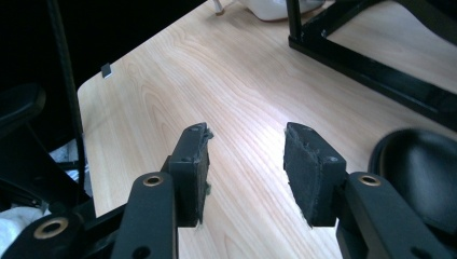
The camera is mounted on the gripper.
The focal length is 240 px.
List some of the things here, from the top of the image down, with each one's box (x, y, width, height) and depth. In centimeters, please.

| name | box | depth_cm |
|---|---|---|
| black metal frame | [287, 0, 170, 131] | 21.4 |
| black metal frame | [2, 123, 210, 136] | 7.5 |

